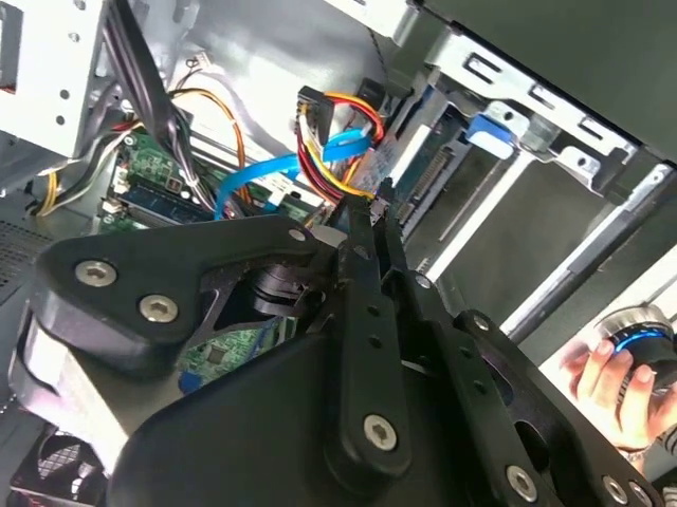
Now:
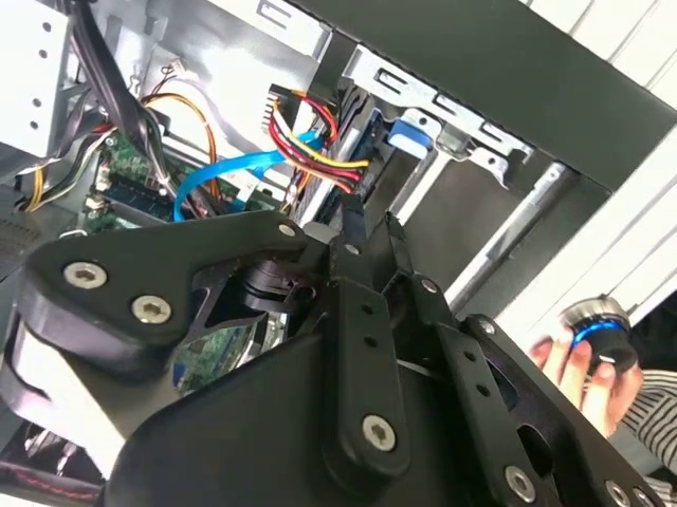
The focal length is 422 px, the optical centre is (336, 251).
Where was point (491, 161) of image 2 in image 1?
[581, 161]
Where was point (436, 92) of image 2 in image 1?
[534, 82]
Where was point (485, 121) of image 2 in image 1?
[586, 116]
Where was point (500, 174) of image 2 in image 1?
[590, 177]
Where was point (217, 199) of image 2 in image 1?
[247, 202]
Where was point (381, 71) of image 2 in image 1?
[472, 56]
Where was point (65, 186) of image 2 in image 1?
[80, 188]
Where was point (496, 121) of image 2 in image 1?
[602, 116]
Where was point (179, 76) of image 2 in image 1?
[204, 70]
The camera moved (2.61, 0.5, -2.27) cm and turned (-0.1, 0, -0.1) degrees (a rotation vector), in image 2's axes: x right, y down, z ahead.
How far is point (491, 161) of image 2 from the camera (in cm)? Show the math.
In image 1: (581, 161)
Lens distortion: small
Corrected for the turn = (581, 161) rotated by (0.1, 0, 0.1) degrees = (581, 161)
Shift in x = 581 - 491 = 90 px
Pixels from centre = 581 - 336 = 245 px
Depth = (focal length * move right - pixels from centre * move ahead) / shift = (422 * 2.61 - 245 * (-2.27)) / 90 = (1101.42 - (-556.15)) / 90 = 1657.57 / 90 = 18.4 cm
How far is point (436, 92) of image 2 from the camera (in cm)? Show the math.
In image 1: (534, 82)
Lens distortion: small
Corrected for the turn = (534, 82) rotated by (0.1, 0, 0.1) degrees = (534, 81)
Shift in x = 534 - 436 = 98 px
Pixels from centre = 534 - 336 = 198 px
Depth = (focal length * move right - pixels from centre * move ahead) / shift = (422 * 2.61 - 198 * (-2.27)) / 98 = (1101.42 - (-449.46)) / 98 = 1550.88 / 98 = 15.8 cm
